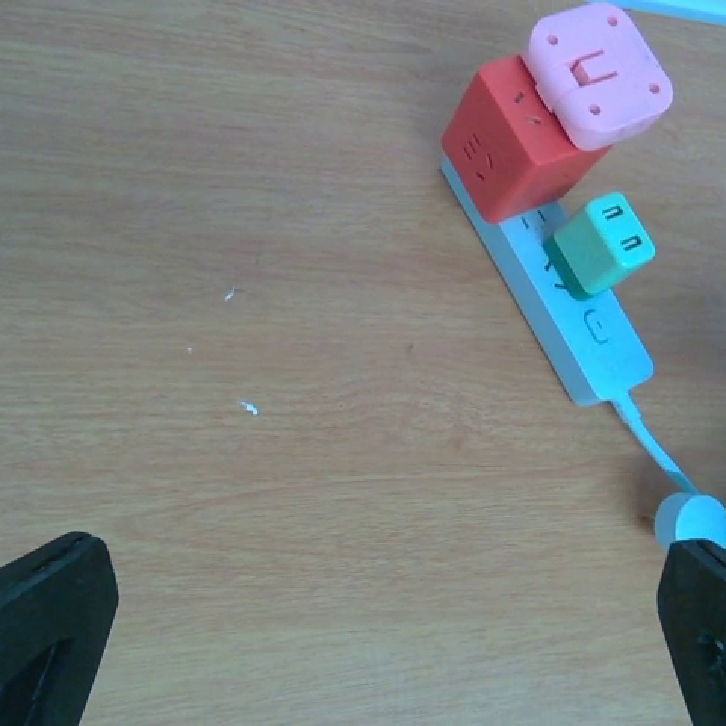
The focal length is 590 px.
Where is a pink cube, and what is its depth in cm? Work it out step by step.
Location: (601, 73)
Opposite edges: (544, 105), (643, 41)
Span in the image = √((643 − 544)² + (105 − 41)²) = 118 px
Physical span ≈ 5.8 cm
Depth = focal length × physical span / span in the image = 590 × 5.8 / 118 = 29.0 cm
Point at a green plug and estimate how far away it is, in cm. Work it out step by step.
Location: (601, 242)
Opposite edges: (557, 273), (638, 220)
Span in the image = √((638 − 557)² + (273 − 220)²) = 97 px
Physical span ≈ 5.0 cm
Depth = focal length × physical span / span in the image = 590 × 5.0 / 97 = 30.4 cm
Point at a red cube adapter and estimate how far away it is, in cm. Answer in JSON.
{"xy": [510, 139], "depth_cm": 28.3}
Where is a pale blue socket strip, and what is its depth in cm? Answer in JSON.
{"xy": [589, 330], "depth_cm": 32.5}
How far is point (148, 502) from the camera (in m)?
0.275
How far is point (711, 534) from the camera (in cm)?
29.7
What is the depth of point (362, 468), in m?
0.303
